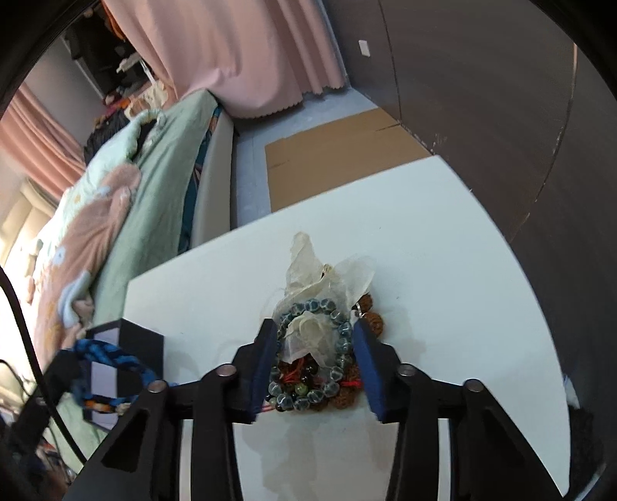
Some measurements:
Could you estimate how far pixel (164, 214) is from the camera?
(A) 2094 mm
(B) 436 mm
(C) 4587 mm
(D) 956 mm
-> B
Could you estimate how far pixel (479, 112) is from the camera?
(A) 406 mm
(B) 706 mm
-> A
Could you estimate how far pixel (199, 189) is from the camera?
(A) 309 mm
(B) 657 mm
(C) 1396 mm
-> B
Could you estimate how far pixel (177, 290) is from the camera?
(A) 350 mm
(B) 158 mm
(C) 235 mm
-> C
Could you estimate how far pixel (349, 229) is from the camera?
(A) 51 mm
(B) 201 mm
(C) 101 mm
-> B
Could you estimate how far pixel (490, 236) is from the camera?
(A) 328 mm
(B) 710 mm
(C) 152 mm
(D) 70 mm
-> C
Find the distance between pixel (245, 240) and the camera.
(A) 127 mm
(B) 235 mm
-> B
